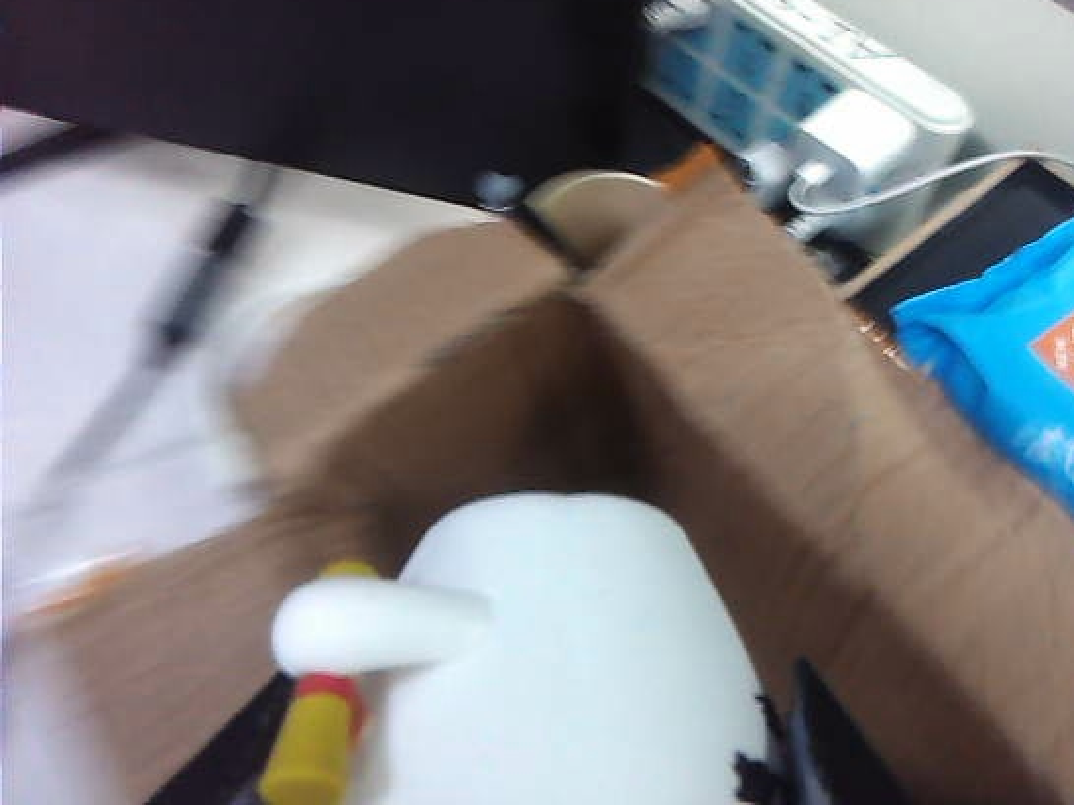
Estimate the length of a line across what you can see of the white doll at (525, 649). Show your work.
Real span ≈ 4.6 cm
Edge pixels: (274, 649), (744, 649)
Apparent span = 744 - 274 = 470 px
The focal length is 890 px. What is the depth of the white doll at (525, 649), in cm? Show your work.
Distance = focal length × real span / apparent span = 890 × 4.6 / 470 = 8.7 cm
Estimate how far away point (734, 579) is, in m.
0.255
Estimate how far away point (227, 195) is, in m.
0.461
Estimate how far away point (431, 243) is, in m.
0.272
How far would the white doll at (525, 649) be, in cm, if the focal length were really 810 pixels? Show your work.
Distance = focal length × real span / apparent span = 810 × 4.6 / 470 = 7.9 cm
